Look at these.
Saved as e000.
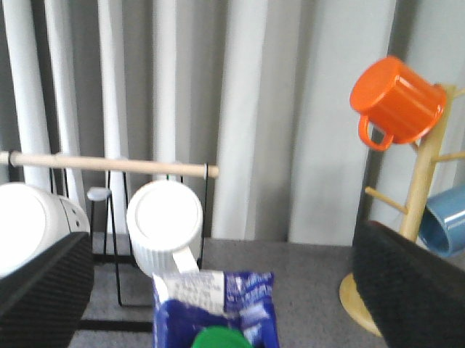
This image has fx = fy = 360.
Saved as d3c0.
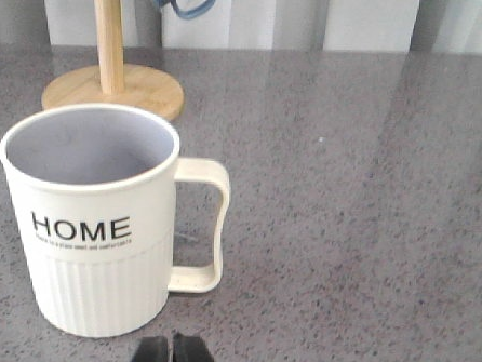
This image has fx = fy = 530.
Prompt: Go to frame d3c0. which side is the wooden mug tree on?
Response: left

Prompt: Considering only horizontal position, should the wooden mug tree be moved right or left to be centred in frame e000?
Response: left

